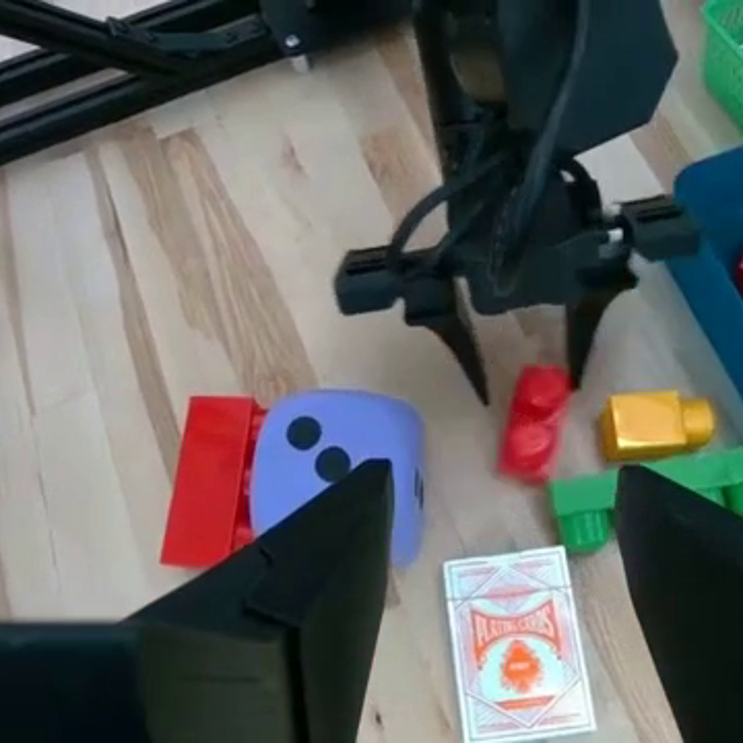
the yellow brick at x=655, y=424 measured width: 1.3 inches.
the yellow brick at x=655, y=424 maximum length: 2.4 inches.
the yellow brick at x=655, y=424 camera depth: 14.4 inches.
